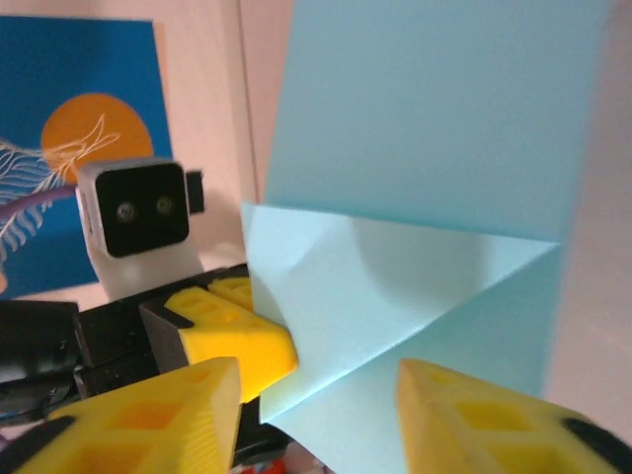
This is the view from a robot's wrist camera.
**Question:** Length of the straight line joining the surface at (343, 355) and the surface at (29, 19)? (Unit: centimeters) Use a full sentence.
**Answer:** The segment joining the surface at (343, 355) and the surface at (29, 19) has a length of 69.1 cm.

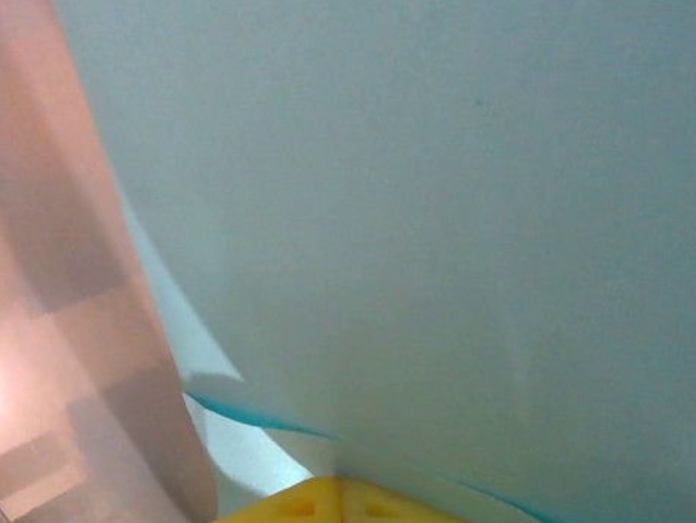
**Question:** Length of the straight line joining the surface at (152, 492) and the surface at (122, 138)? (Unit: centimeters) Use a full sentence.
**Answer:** The segment joining the surface at (152, 492) and the surface at (122, 138) has a length of 10.9 cm.

